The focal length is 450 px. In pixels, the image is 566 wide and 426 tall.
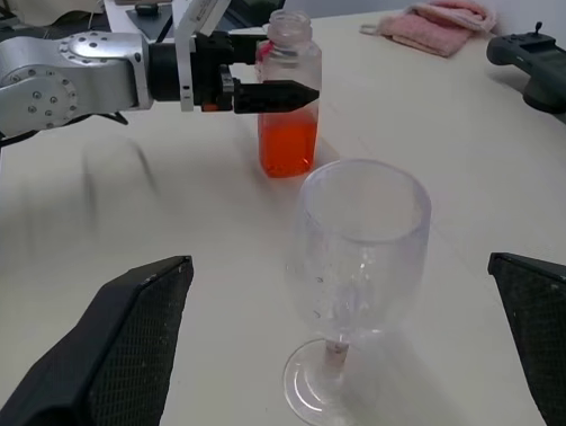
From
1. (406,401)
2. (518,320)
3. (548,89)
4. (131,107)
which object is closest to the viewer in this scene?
(518,320)

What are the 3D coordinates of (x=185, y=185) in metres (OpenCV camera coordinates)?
(-0.098, -0.028, 0.451)

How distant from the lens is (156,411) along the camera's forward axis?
79 mm

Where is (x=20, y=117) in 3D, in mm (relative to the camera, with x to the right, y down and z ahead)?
(-196, -71, 338)

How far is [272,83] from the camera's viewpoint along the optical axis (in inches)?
14.90

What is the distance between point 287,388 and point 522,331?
0.775 feet

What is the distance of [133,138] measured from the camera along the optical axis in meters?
0.506

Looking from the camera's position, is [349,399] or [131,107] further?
[131,107]

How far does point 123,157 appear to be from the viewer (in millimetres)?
482

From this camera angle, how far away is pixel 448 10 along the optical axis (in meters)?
0.740

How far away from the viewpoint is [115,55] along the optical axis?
345 millimetres

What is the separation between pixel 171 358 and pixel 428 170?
1.446 ft

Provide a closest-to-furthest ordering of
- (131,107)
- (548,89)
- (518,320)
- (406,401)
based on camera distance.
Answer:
(518,320), (406,401), (131,107), (548,89)

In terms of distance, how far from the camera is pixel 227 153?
490 mm

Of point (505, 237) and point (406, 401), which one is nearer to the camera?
point (406, 401)

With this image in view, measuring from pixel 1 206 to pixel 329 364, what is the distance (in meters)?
0.342

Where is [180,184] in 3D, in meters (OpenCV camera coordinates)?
(-0.103, -0.029, 0.452)

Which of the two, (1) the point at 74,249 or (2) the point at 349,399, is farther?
(1) the point at 74,249

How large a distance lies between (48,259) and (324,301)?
279 mm

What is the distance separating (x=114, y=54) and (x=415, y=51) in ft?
1.698

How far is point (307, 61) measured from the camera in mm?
383

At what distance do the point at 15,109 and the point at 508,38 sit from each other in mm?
609

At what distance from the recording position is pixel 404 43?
2.374ft
